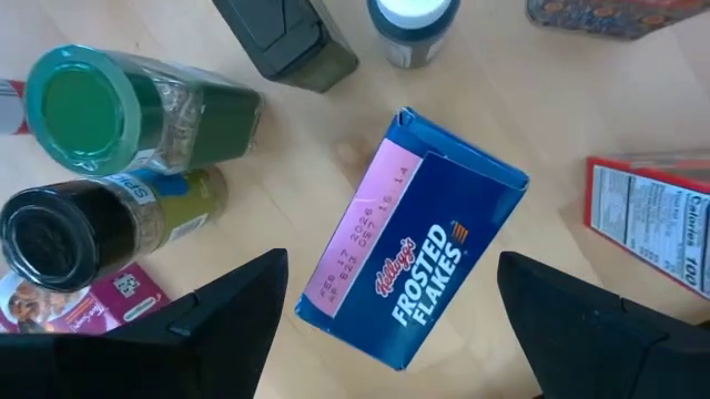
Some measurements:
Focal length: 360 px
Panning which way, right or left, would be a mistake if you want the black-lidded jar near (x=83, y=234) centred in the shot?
Right.
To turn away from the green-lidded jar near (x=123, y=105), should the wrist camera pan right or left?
Right.
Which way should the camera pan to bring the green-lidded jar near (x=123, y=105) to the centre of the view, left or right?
Left.
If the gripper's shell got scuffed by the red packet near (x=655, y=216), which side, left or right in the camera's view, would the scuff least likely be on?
Left.
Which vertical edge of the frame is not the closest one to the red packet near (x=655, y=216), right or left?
Left.
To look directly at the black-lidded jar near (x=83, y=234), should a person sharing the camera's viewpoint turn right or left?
Left.
